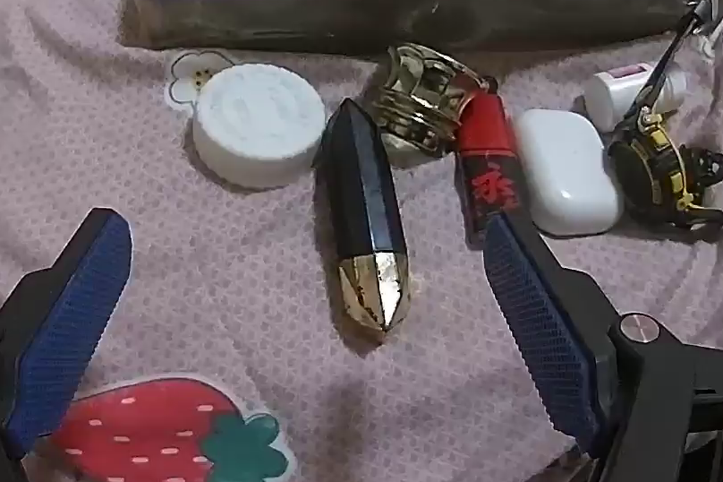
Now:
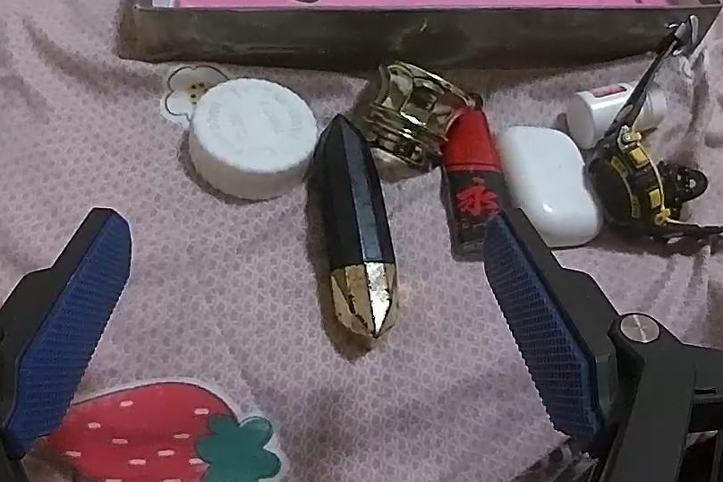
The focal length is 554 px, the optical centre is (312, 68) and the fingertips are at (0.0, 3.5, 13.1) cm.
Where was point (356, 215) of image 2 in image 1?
[365, 203]
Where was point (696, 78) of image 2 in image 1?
[717, 58]
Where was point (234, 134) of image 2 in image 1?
[240, 122]
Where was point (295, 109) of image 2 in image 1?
[303, 95]
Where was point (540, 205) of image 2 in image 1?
[558, 191]
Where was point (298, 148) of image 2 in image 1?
[305, 134]
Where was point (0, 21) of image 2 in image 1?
[3, 12]
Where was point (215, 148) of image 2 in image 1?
[219, 136]
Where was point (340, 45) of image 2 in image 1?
[349, 28]
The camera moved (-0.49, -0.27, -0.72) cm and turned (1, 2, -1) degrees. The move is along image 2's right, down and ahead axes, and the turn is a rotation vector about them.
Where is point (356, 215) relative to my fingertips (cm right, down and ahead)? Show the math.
Same point in image 1: (365, 203)
Lens distortion: small
With the camera's turn undone = (365, 203) rotated by (-1, -2, 1) degrees = (343, 214)
Parallax in x = 343 - 356 = -13 px
Pixels from centre = 343 - 312 = 31 px
Depth = (focal length * move right - pixels from centre * move ahead) / parallax = (554 * (-0.49) - 31 * (-0.72)) / (-13) = (-271.46 - (-22.32)) / (-13) = -249.14 / (-13) = 19.2 cm
Right of the camera = (x - centre x) * depth / focal length = (356 - 312) * 19.2 / 554 = 1.5 cm
Down from the camera = (y - centre y) * depth / focal length = (215 - 68) * 19.2 / 554 = 5.1 cm
Offset = (right, down, depth) - fingertips = (1.5, 5.1, 19.2) - (0.0, 3.5, 13.1) = (1.5, 1.6, 6.1) cm
Would the fingertips close on that exact spot? no
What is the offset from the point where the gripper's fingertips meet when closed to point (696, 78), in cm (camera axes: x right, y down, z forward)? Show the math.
Same point in image 1: (717, 58)
Lens distortion: too large to triangulate
Depth by eye ≈ 25.0 cm
Right of the camera ≈ 21.0 cm
Down from the camera ≈ 0.5 cm
Offset = (right, down, depth) - fingertips = (21.0, 0.5, 25.0) - (0.0, 3.5, 13.1) = (21.0, -3.0, 11.9) cm
Would the fingertips close on that exact spot? no
